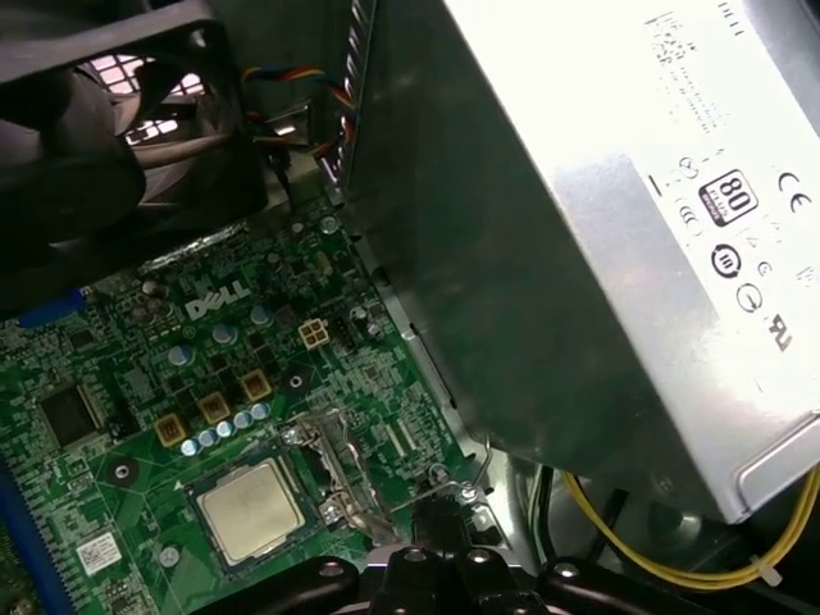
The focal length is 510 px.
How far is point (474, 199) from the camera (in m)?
0.121
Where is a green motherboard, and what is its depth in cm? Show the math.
Location: (226, 422)
Opposite edges: (32, 515), (401, 339)
Size in the image = sqrt((401 - 32)**2 + (515 - 339)**2) = 409 px
True size ~ 15.9 cm
Distance = focal length * true size / size in the image = 510 * 15.9 / 409 = 19.8 cm
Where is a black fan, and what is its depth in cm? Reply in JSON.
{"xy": [95, 204], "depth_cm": 12.3}
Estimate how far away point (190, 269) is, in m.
0.216
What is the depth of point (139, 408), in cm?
20.4
